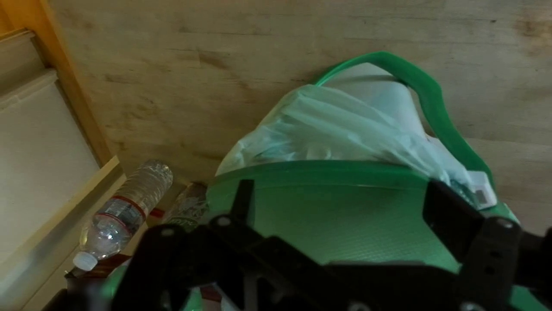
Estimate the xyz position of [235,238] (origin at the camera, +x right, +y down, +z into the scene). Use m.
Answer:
(-0.014, 0.027, 0.105)

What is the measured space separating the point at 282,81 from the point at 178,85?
0.154 m

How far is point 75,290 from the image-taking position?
1.799 ft

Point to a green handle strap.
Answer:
(435, 99)

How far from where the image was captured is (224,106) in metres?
0.457

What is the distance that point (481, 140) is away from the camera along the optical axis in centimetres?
39.7

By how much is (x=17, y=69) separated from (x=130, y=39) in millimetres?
1585

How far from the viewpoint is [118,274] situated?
431mm

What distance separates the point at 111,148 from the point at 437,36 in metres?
0.539

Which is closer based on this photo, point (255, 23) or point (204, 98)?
point (255, 23)

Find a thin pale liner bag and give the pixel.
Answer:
(337, 121)

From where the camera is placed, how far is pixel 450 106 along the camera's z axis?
37.8cm

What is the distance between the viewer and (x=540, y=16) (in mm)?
304

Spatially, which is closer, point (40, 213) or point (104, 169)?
point (104, 169)

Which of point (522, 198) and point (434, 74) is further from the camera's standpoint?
point (522, 198)

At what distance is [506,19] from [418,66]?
8.8 cm

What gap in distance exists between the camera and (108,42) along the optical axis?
435mm

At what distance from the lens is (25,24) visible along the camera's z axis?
1584mm

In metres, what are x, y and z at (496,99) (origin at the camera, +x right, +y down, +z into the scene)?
(0.248, -0.066, 0.361)
